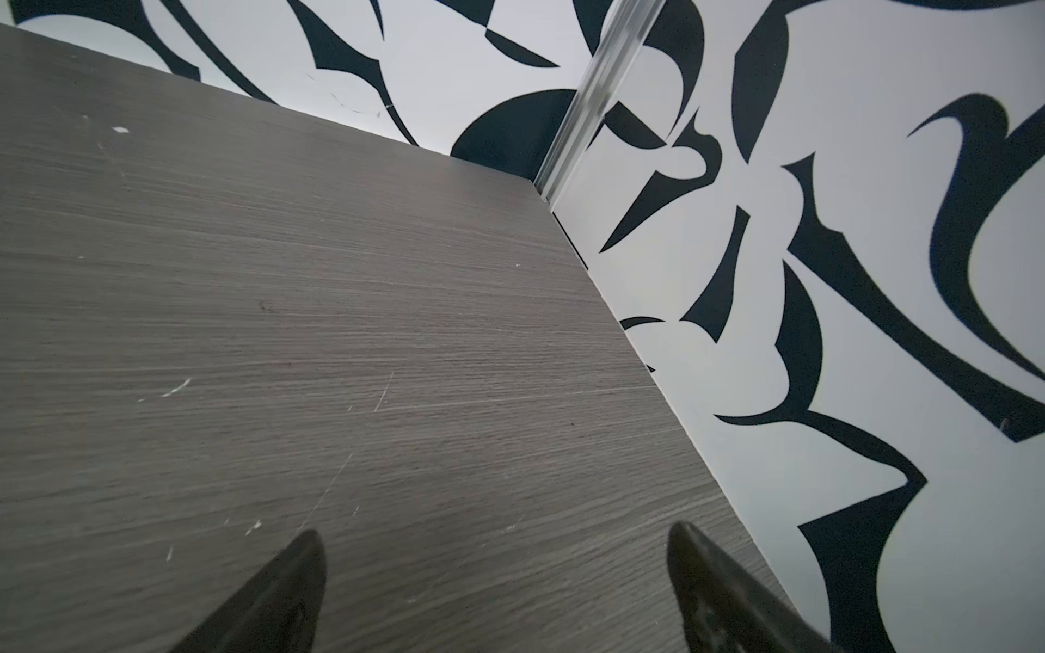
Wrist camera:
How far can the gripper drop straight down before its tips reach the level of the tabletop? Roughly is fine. Around 9 centimeters.
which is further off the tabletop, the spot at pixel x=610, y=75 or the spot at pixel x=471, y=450 The spot at pixel x=610, y=75.
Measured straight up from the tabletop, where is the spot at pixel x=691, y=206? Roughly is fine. Around 10 centimeters.
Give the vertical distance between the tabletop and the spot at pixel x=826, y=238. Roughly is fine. Around 15 centimeters.
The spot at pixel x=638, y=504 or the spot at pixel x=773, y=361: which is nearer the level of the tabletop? The spot at pixel x=638, y=504.
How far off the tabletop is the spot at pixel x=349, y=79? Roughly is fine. Around 3 centimeters.
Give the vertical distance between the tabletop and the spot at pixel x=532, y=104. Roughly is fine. Around 8 centimeters.
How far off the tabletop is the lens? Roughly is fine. Around 18 centimeters.
